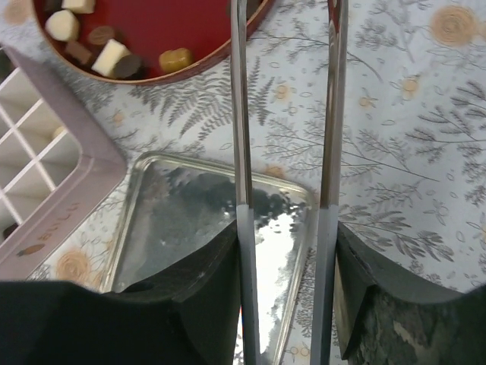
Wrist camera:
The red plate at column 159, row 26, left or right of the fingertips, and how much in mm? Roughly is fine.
137 millimeters to the left

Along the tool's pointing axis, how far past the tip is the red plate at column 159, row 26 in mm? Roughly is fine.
approximately 270 millimeters

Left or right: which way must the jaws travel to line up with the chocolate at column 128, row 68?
left

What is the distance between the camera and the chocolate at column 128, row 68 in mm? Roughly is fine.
approximately 324 millimeters

